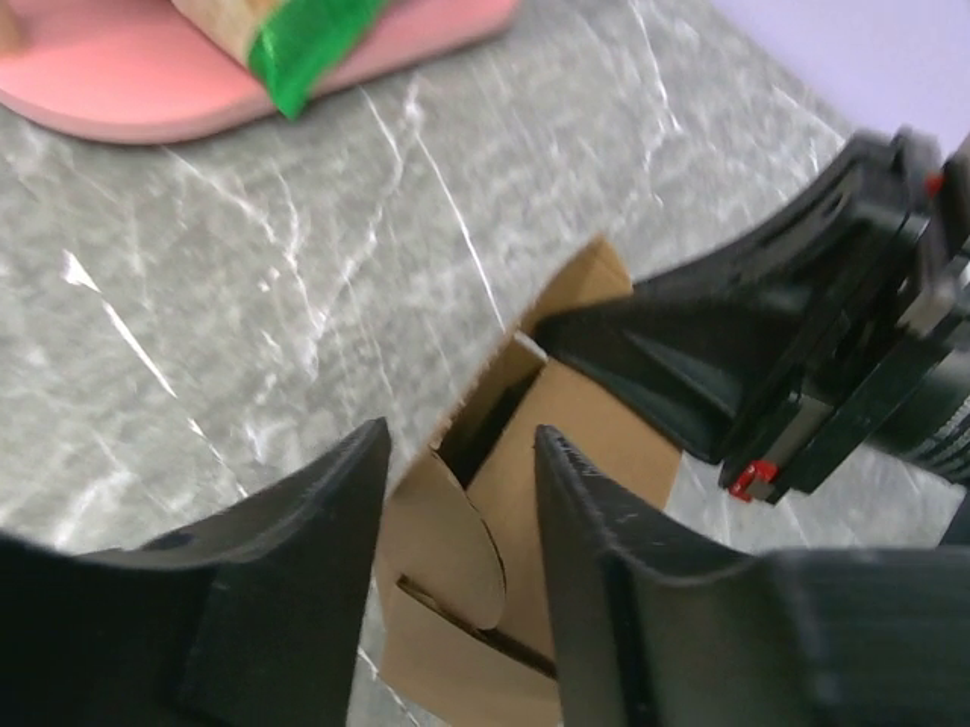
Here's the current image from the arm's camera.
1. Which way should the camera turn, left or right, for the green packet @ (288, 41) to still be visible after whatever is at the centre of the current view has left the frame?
left
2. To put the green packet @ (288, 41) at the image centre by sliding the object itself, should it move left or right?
right
